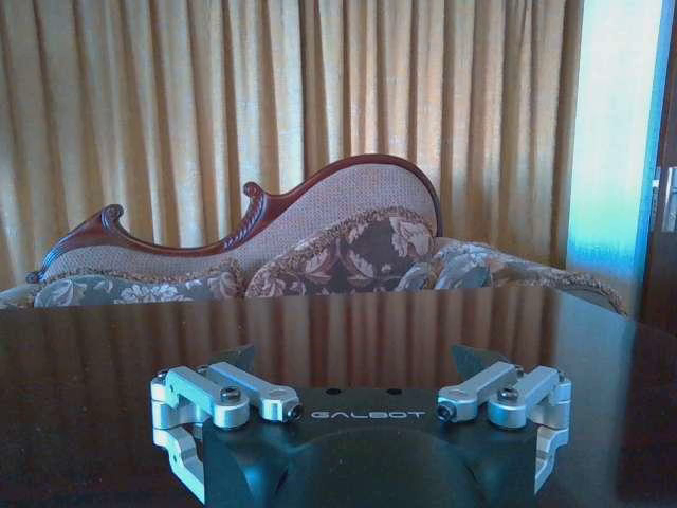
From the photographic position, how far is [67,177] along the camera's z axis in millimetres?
2105

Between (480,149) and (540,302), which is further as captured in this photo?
(480,149)

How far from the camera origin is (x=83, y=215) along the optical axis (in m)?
2.139

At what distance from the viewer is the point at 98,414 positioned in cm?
29.5

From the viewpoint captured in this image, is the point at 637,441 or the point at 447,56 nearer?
the point at 637,441

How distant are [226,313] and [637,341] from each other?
44.6 centimetres

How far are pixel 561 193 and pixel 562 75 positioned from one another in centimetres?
66.0

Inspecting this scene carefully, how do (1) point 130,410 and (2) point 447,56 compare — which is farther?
(2) point 447,56

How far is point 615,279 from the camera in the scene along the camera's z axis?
174.0cm

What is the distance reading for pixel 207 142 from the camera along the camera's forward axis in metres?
2.156

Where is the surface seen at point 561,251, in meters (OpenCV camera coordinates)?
(1.358, -0.030, 2.472)

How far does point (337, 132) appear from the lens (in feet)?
7.396

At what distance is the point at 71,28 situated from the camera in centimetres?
199.1

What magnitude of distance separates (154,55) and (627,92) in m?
2.145

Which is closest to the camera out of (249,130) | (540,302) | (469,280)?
(540,302)

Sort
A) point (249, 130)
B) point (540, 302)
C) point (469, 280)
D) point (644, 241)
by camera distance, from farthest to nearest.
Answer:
point (249, 130) > point (644, 241) > point (469, 280) > point (540, 302)

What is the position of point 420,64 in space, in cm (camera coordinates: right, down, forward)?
(47.1, -105.4, 226.0)

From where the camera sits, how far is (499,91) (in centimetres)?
231.5

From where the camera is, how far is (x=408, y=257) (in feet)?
4.926

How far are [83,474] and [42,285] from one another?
1.472m

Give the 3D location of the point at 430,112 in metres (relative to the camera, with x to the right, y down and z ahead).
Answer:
(0.531, -0.799, 2.299)

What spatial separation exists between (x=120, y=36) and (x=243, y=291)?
148.5 centimetres

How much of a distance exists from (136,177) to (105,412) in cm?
210.4
